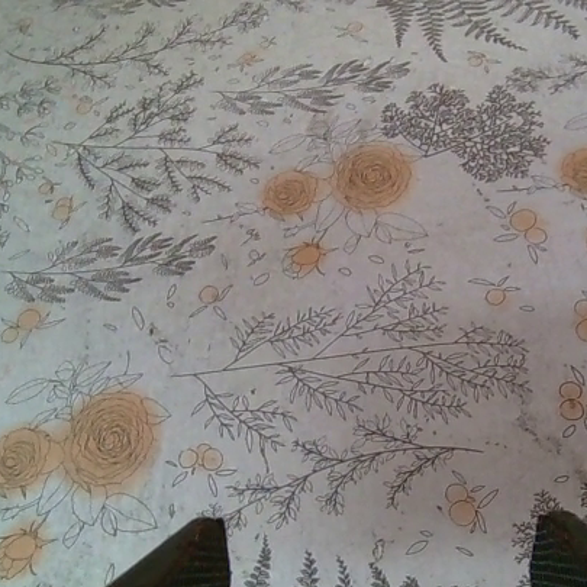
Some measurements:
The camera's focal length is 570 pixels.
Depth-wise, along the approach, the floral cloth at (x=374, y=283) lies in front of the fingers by 17.3 cm.
